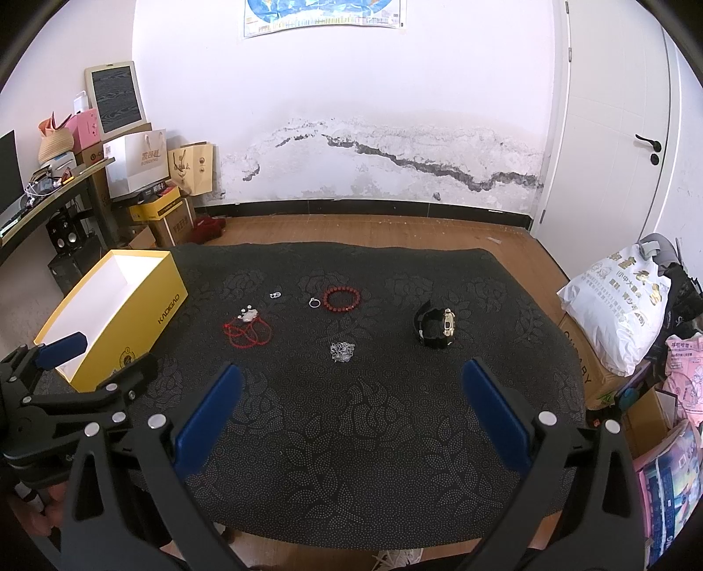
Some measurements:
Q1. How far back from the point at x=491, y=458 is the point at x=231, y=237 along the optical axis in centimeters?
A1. 128.6 centimeters

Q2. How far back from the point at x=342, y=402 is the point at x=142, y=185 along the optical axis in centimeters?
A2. 79.0 centimeters

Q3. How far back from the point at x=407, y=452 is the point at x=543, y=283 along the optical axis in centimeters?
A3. 93.2 centimeters

